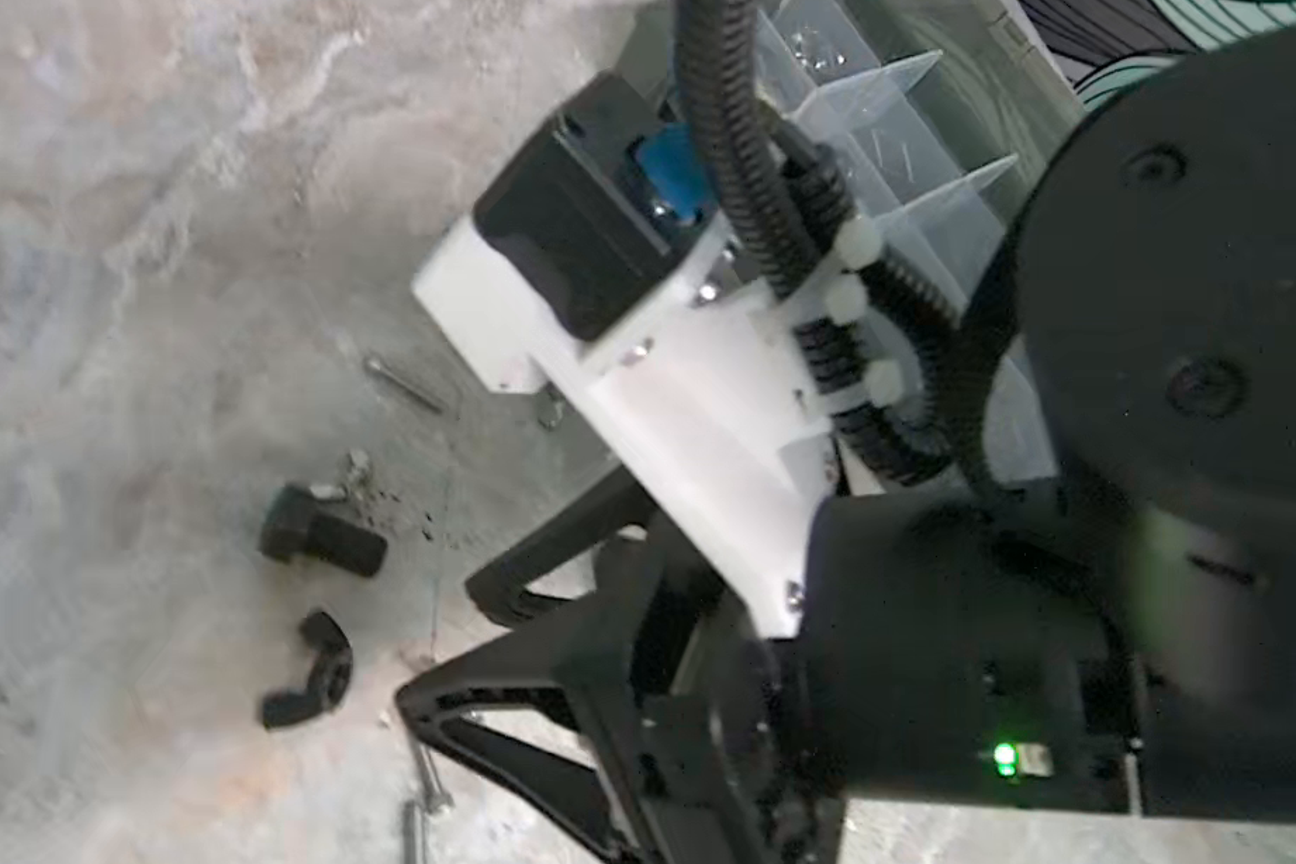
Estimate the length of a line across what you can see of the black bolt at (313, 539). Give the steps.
True span ≈ 4.2 cm
Opposite edges: (268, 511), (372, 576)
Span in the image = √((372 - 268)² + (576 - 511)²) = 123 px
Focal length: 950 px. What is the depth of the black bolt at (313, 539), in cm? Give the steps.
Depth = focal length × true span / span in the image = 950 × 4.2 / 123 = 32.4 cm
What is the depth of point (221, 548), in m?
0.324
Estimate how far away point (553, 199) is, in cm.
15.5
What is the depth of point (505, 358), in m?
0.170
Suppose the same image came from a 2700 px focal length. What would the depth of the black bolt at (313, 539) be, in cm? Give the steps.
Depth = focal length × true span / span in the image = 2700 × 4.2 / 123 = 92.2 cm
